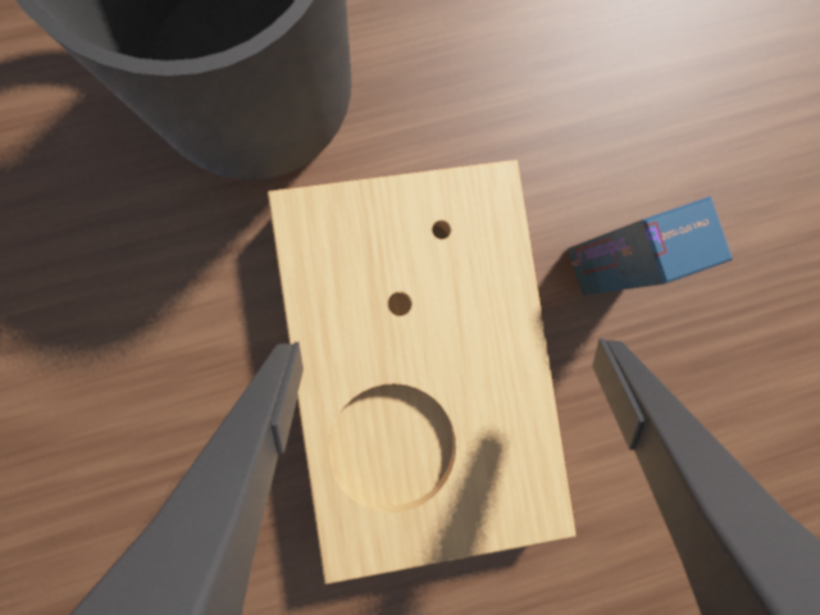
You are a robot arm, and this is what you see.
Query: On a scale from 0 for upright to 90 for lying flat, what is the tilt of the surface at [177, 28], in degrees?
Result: Roughly 90 degrees
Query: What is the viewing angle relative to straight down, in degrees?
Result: Roughly 5 degrees
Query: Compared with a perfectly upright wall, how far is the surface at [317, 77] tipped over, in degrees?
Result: Roughly 0 degrees
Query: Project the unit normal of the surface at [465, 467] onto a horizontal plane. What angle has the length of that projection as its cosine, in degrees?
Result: Roughly 90 degrees
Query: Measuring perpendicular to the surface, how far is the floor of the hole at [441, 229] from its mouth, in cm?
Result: Roughly 1 cm
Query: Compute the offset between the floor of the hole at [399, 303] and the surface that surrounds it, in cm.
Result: Roughly 1 cm
